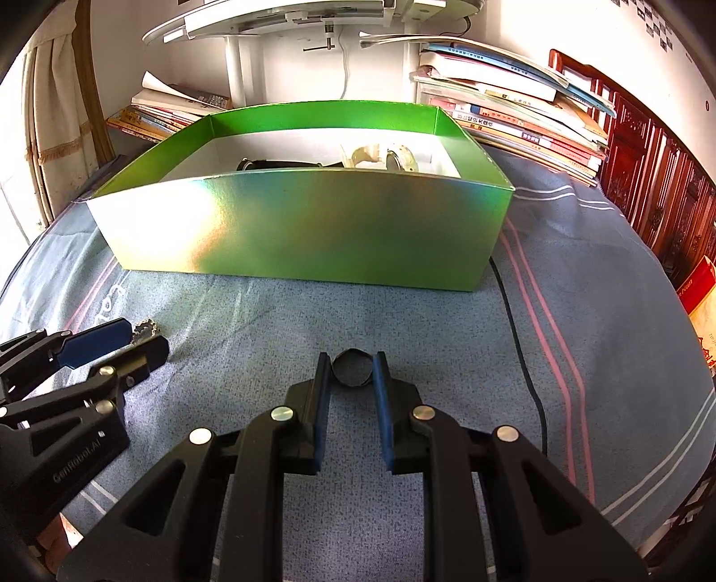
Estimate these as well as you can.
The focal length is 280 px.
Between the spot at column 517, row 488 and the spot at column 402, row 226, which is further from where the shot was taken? The farther one is the spot at column 402, row 226.
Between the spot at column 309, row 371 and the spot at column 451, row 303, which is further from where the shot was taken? The farther one is the spot at column 451, row 303.
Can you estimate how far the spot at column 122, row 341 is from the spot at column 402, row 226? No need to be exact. About 177 millimetres, straight-line.
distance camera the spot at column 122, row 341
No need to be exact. Around 123 millimetres.
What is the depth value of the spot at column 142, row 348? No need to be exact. 110 millimetres, roughly.
